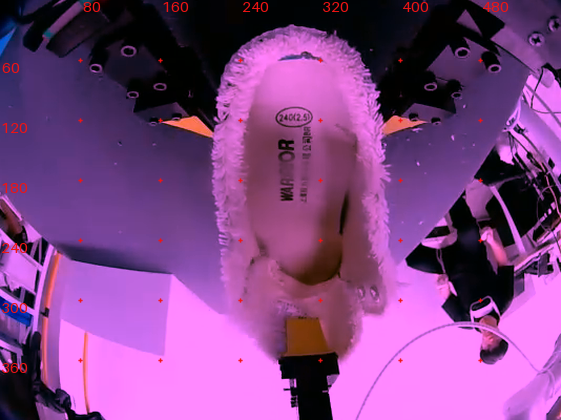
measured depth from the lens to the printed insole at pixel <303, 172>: 0.122 m
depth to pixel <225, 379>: 1.061 m
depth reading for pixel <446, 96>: 0.059 m
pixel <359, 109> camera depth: 0.074 m
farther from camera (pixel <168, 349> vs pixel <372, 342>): pixel <372, 342>
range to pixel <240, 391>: 1.020 m
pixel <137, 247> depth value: 0.258 m
